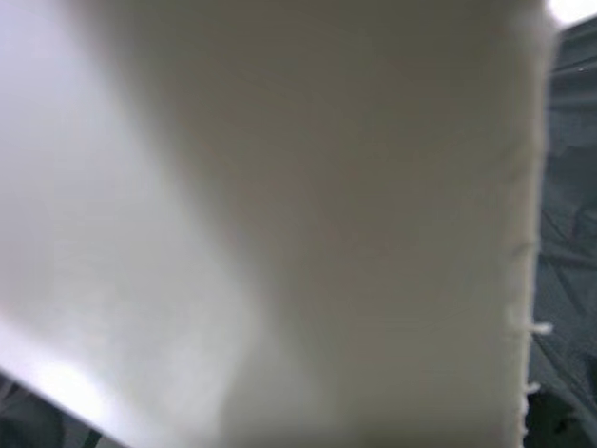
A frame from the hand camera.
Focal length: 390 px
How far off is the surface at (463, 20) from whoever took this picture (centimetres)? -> 13.6 centimetres
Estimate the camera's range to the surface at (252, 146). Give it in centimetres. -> 10.4 centimetres
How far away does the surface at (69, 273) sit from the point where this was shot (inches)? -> 3.9 inches
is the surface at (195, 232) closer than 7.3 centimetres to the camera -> nope
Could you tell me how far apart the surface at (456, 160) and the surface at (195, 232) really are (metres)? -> 0.086 metres
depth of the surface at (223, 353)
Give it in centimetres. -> 9.9 centimetres
